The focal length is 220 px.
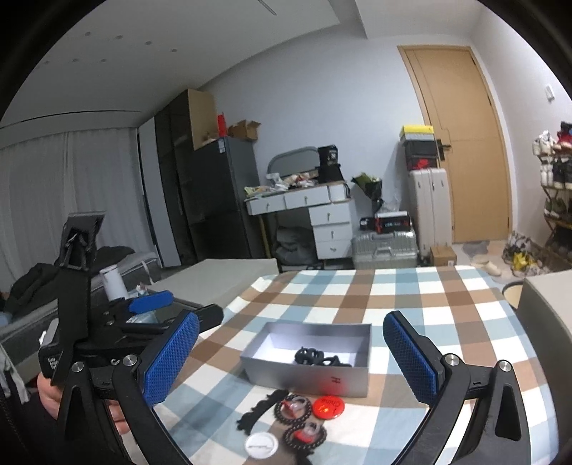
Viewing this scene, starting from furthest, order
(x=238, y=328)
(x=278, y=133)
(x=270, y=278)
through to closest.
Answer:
(x=278, y=133)
(x=270, y=278)
(x=238, y=328)

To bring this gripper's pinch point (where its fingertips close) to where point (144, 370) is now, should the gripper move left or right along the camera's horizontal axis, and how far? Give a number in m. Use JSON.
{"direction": "left", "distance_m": 0.056}

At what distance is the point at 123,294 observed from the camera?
977 millimetres

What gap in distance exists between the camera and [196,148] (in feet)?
7.12

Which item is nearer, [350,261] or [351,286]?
[351,286]

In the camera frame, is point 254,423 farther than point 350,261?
No

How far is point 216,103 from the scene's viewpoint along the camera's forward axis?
7.647 feet

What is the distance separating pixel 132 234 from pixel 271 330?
3356 mm

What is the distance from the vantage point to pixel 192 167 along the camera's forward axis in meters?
2.17

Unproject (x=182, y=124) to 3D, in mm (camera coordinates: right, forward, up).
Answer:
(-1337, 2126, 1496)

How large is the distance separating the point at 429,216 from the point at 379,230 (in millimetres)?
430

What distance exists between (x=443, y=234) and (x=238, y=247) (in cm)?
189.1

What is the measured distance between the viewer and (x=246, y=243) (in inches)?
84.82

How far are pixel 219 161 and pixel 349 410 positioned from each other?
87.48 inches

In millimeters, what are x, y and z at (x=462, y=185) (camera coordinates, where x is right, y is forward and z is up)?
(1633, 1587, 603)

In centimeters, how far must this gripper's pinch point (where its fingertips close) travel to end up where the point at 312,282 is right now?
53.8

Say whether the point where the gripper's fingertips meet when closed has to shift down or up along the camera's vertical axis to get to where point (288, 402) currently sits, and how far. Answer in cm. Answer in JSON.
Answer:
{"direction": "down", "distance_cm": 16.5}

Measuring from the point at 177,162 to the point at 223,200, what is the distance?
0.96 m

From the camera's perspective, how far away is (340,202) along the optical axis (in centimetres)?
172.8

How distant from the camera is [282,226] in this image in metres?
2.37

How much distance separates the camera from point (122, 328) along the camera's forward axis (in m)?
0.12

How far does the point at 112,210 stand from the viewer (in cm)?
240.8

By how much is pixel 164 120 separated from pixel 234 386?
3170 millimetres

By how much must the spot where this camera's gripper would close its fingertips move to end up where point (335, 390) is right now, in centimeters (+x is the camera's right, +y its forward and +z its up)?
(5.6, 11.5, -15.1)

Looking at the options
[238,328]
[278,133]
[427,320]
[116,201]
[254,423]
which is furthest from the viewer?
[116,201]

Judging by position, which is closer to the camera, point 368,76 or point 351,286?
point 351,286

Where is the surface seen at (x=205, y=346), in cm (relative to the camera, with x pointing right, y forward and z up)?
(-18.6, 41.2, -21.1)
